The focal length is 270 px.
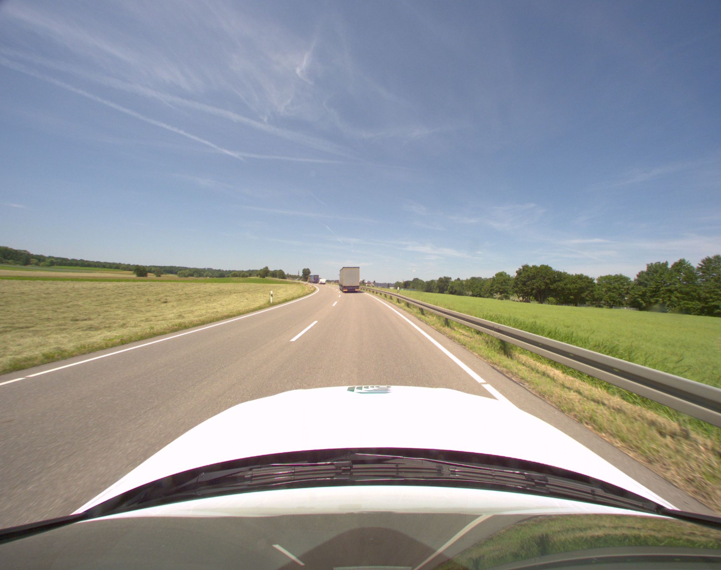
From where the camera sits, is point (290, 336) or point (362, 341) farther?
point (290, 336)

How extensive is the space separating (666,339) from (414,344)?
54.3 ft

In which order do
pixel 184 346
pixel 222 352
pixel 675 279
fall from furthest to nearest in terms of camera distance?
pixel 675 279 → pixel 184 346 → pixel 222 352

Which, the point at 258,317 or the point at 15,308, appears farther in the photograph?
the point at 15,308

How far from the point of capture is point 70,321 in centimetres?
1669

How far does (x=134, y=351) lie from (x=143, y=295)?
122 ft

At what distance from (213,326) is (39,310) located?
21.1m

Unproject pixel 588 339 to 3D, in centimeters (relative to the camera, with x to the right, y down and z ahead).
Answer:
(1073, 267, 1299)

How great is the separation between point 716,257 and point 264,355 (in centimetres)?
10846

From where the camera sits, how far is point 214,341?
747 cm

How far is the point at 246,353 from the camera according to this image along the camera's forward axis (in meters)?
6.06

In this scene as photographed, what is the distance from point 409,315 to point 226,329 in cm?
772

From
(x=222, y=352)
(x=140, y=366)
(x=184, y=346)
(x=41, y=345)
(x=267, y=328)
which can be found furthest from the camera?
(x=41, y=345)

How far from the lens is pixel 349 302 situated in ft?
71.1

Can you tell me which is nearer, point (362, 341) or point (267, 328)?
point (362, 341)

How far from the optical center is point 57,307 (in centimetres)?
2161

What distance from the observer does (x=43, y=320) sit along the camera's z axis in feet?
54.7

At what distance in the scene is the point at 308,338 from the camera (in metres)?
7.63

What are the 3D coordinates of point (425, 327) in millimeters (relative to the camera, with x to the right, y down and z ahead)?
(2050, 1484, 9198)

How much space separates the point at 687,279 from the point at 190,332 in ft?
362

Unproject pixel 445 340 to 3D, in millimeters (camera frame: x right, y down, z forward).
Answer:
(2110, 1483, 7109)

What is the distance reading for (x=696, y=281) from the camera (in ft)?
229

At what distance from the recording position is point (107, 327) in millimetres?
15503
